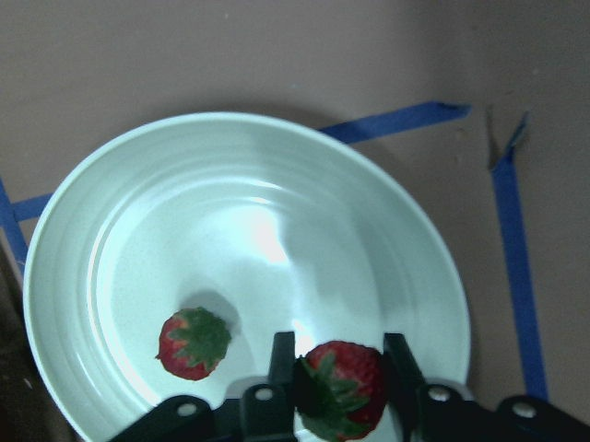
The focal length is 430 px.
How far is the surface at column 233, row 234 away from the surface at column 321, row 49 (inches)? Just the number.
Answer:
3.4
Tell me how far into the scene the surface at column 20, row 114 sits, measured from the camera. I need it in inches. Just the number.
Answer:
7.5
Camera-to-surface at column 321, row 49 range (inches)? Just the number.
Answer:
6.8
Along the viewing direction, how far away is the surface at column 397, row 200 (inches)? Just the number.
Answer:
6.8
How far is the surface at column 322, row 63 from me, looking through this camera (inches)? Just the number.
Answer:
6.9
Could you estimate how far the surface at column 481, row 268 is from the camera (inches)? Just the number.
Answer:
7.3
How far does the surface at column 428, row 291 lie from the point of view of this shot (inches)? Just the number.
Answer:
7.1
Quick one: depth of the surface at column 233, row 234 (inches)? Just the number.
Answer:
7.6
